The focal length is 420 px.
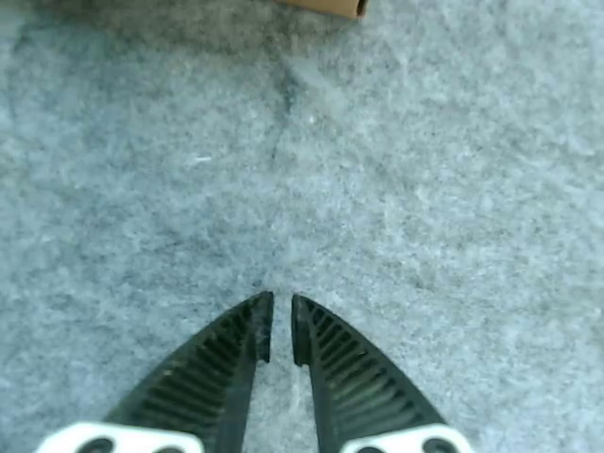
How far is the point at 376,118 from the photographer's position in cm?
14.4

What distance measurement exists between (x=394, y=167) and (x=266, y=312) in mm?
65

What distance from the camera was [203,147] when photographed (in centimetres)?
13.8

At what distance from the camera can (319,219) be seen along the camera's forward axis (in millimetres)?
138

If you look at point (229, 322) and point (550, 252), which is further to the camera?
point (550, 252)

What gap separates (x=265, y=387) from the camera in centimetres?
13.1

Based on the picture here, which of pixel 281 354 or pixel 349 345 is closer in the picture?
pixel 349 345

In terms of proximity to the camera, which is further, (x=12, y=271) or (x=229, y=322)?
(x=12, y=271)

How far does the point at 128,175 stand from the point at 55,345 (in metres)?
0.06

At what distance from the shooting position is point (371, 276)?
0.451 feet

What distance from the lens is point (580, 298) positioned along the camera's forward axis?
0.465ft

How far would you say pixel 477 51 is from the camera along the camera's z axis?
14.9cm

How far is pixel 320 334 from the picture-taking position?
106 millimetres

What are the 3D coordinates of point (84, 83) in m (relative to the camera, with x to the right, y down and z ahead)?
(-0.074, -0.046, 0.138)

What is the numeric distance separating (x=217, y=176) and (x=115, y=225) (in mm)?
35

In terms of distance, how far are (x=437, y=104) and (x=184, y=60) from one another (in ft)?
0.28

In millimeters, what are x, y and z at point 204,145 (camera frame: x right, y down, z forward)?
(-35, -26, 139)
